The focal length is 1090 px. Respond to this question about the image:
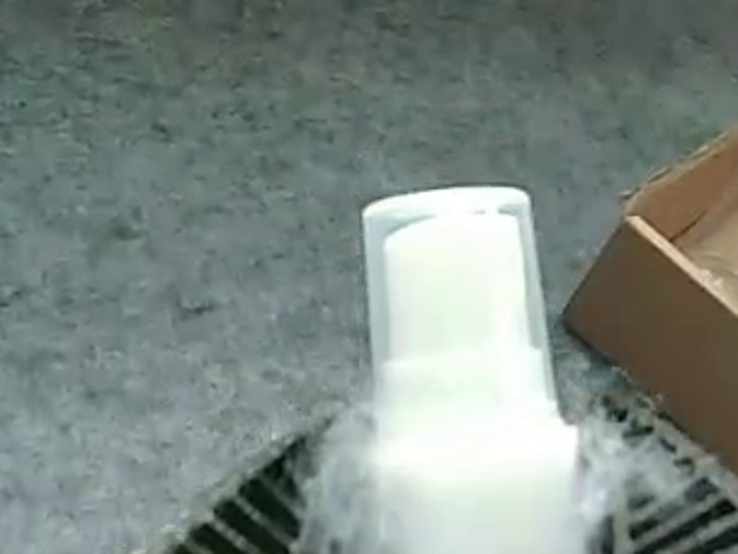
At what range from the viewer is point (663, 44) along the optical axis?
0.45 metres

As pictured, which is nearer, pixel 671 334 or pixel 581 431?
pixel 581 431

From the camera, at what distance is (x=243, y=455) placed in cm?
23.8

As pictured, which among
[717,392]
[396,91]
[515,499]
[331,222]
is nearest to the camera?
[515,499]

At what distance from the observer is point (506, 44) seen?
40.0 cm

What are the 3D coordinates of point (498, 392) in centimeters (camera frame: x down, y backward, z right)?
(1.1, -9.9, 1.2)

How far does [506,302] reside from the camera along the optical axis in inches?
4.00

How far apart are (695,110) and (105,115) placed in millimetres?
230

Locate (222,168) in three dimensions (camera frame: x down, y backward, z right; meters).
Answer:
(-0.029, -0.300, -0.039)

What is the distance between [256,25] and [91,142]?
85 millimetres

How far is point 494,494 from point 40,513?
13.9cm

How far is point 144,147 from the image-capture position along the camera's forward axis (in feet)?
0.97

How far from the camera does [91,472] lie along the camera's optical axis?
22.3 centimetres

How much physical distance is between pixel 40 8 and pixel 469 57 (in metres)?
0.14

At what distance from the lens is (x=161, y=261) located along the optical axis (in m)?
0.27

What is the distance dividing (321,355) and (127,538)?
0.223 ft

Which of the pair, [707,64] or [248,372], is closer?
[248,372]

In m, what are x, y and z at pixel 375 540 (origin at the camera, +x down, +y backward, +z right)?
(0.025, -0.104, 0.001)

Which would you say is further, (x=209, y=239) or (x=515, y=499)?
(x=209, y=239)

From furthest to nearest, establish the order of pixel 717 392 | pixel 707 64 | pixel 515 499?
pixel 707 64 → pixel 717 392 → pixel 515 499

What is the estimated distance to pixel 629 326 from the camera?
0.923ft

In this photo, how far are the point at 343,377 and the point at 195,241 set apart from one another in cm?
5.2

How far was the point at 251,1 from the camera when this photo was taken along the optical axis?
36.0 centimetres
